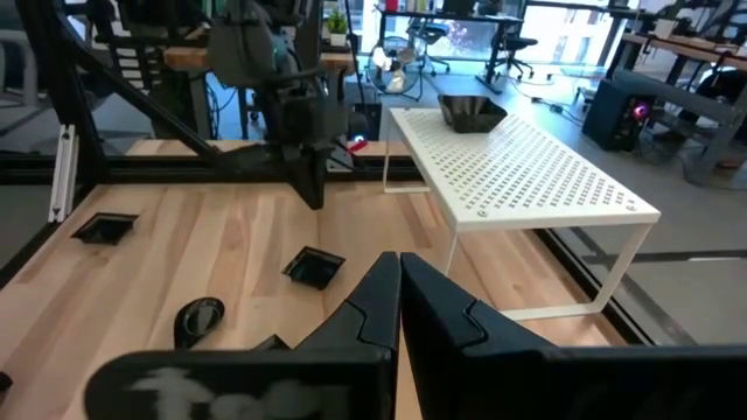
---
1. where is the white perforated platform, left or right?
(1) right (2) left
(1) right
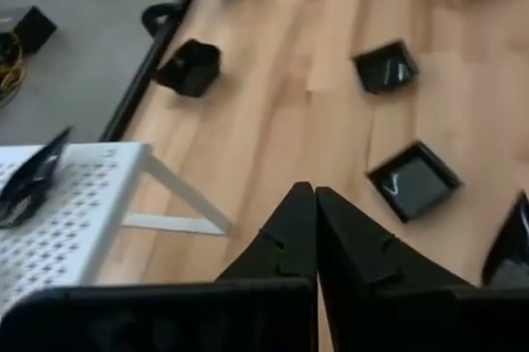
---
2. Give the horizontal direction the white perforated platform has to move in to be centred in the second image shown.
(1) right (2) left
(1) right
